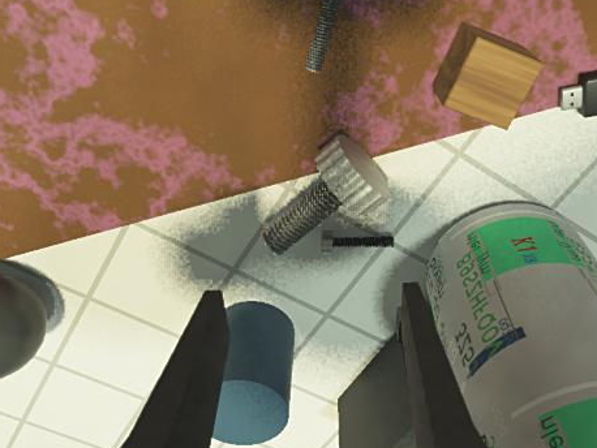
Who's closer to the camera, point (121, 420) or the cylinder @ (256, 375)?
cylinder @ (256, 375)
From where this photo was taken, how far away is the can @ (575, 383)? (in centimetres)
14.0
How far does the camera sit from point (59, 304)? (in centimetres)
25.7
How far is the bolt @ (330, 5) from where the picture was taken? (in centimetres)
17.7
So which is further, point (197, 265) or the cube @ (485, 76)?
point (197, 265)
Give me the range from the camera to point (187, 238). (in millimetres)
236
